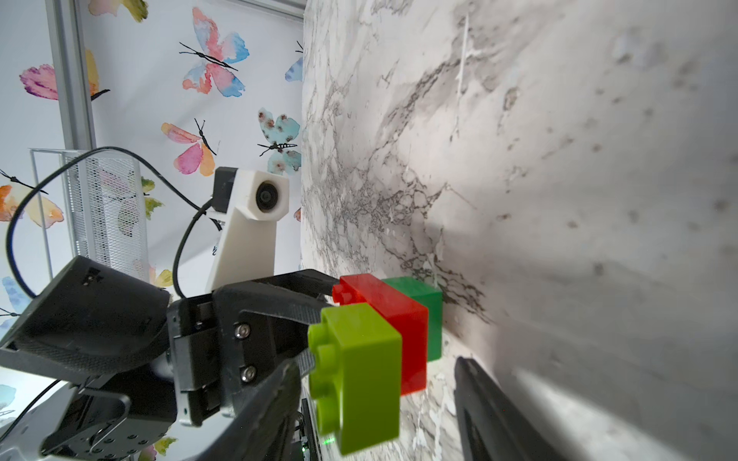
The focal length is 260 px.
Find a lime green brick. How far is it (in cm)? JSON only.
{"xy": [354, 343], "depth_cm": 7.7}
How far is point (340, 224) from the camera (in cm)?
29.3
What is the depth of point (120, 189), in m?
0.524
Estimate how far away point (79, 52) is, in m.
0.457
